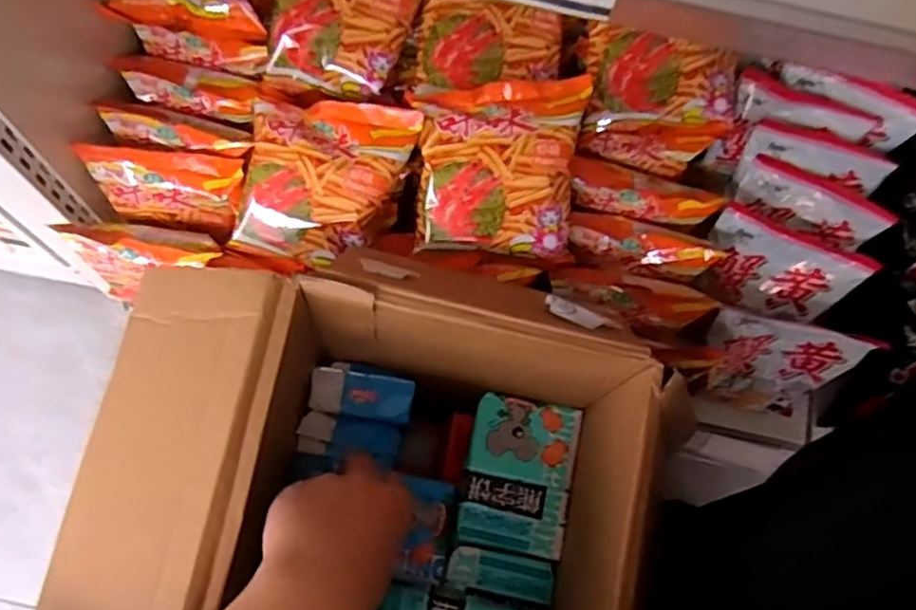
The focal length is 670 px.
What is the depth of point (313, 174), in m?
0.52
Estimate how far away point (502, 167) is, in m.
0.53
